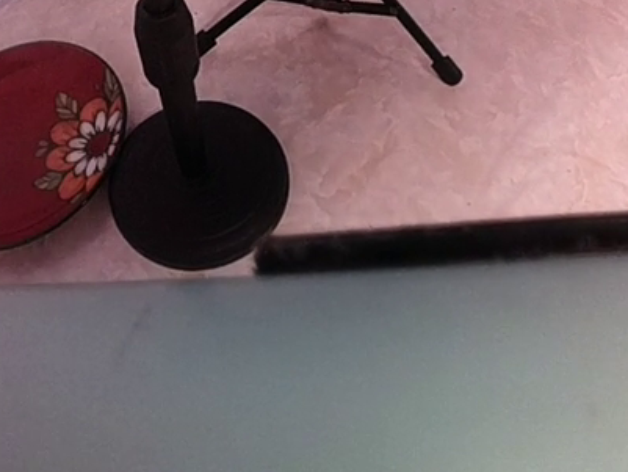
[request] From the camera, how far is pixel [174, 2]?
[reply] Approximately 0.196 m.
[request] distance from camera to pixel [329, 74]?
[reply] It's 0.373 m away.
[request] Along the viewing direction, how far away is pixel [85, 58]?
[reply] Roughly 0.346 m.
